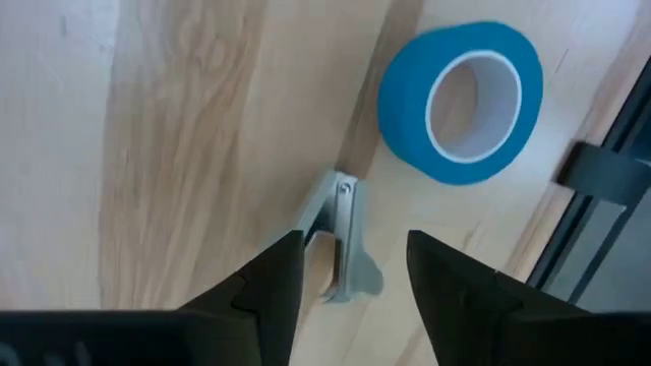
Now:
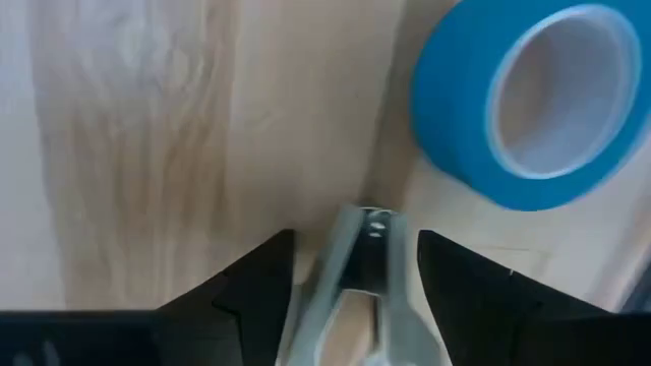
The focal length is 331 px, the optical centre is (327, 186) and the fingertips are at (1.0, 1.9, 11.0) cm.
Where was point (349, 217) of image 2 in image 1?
[325, 179]
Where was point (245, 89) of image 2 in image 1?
[262, 76]
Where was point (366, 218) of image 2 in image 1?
[339, 181]
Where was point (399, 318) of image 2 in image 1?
[356, 260]
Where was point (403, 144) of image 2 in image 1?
[370, 129]
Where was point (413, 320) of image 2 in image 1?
[366, 262]
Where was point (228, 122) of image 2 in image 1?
[245, 98]
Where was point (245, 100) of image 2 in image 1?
[261, 84]
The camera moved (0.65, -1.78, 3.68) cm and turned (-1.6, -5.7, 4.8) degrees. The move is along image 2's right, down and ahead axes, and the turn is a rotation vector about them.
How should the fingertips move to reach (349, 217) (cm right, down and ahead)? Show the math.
Match in image 1: (325, 179)
Lens distortion: small
Without the rotation = (325, 179) rotated by (1.6, 5.7, -4.8) degrees = (357, 169)
Shift in y = 169 - 217 = -48 px
Pixels from centre = 169 - 186 = -17 px
Depth = (focal length * move down - pixels from centre * move ahead) / shift = (331 * (-1.78) - (-17) * 3.68) / (-48) = (-589.18 - (-62.56)) / (-48) = -526.62 / (-48) = 11.0 cm
Right of the camera = (x - centre x) * depth / focal length = (349 - 327) * 11.0 / 331 = 0.7 cm
Down from the camera = (y - centre y) * depth / focal length = (217 - 186) * 11.0 / 331 = 1.0 cm
Offset = (right, down, depth) - fingertips = (0.7, 1.0, 11.0) - (1.0, 1.9, 11.0) = (-0.3, -0.9, 0.0) cm
Between the fingers? yes
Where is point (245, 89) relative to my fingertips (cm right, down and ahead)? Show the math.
Match in image 1: (262, 76)
Lens distortion: small
Without the rotation = (262, 76) rotated by (1.6, 5.7, -4.8) degrees = (286, 72)
Shift in x = 286 - 245 = 41 px
Pixels from centre = 286 - 327 = -41 px
Depth = (focal length * move right - pixels from centre * move ahead) / shift = (331 * 0.65 - (-41) * 3.68) / 41 = (215.15 - (-150.88)) / 41 = 366.03 / 41 = 8.9 cm
Right of the camera = (x - centre x) * depth / focal length = (245 - 327) * 8.9 / 331 = -2.2 cm
Down from the camera = (y - centre y) * depth / focal length = (89 - 186) * 8.9 / 331 = -2.6 cm
Offset = (right, down, depth) - fingertips = (-2.2, -2.6, 8.9) - (1.0, 1.9, 11.0) = (-3.2, -4.5, -2.1) cm
Between the fingers? no
